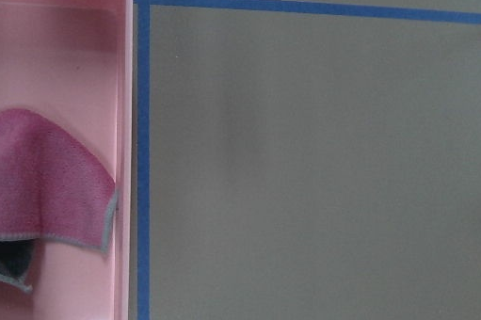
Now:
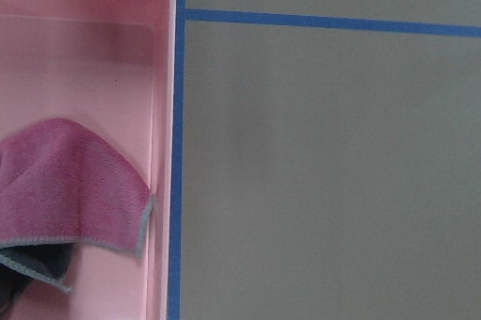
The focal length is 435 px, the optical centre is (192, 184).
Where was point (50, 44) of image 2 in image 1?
[6, 30]
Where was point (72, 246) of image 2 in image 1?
[32, 243]
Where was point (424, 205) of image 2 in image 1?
[397, 194]
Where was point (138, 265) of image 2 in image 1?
[105, 261]
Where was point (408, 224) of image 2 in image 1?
[382, 213]
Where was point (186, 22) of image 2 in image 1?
[152, 6]
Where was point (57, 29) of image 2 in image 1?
[14, 14]
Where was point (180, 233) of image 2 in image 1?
[148, 227]
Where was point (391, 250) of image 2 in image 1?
[364, 240]
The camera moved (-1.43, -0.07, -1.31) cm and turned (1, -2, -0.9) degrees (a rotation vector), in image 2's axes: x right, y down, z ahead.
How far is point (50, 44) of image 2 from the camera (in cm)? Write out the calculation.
Match in image 1: (6, 30)
Lens distortion: small
Without the rotation = (6, 30) rotated by (-1, 2, 0.9) degrees = (27, 38)
Disparity in x = 27 - 50 = -23 px
Pixels from centre = 27 - 192 = -165 px
Depth = (focal length * move right - pixels from centre * move ahead) / disparity = (435 * (-1.43) - (-165) * (-1.31)) / (-23) = (-622.05 - 216.15) / (-23) = -838.2 / (-23) = 36.4 cm
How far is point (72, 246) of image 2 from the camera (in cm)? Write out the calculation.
Match in image 1: (32, 243)
Lens distortion: small
Without the rotation = (32, 243) rotated by (-1, 2, 0.9) degrees = (48, 248)
Disparity in x = 48 - 72 = -24 px
Pixels from centre = 48 - 192 = -144 px
Depth = (focal length * move right - pixels from centre * move ahead) / disparity = (435 * (-1.43) - (-144) * (-1.31)) / (-24) = (-622.05 - 188.64) / (-24) = -810.69 / (-24) = 33.8 cm
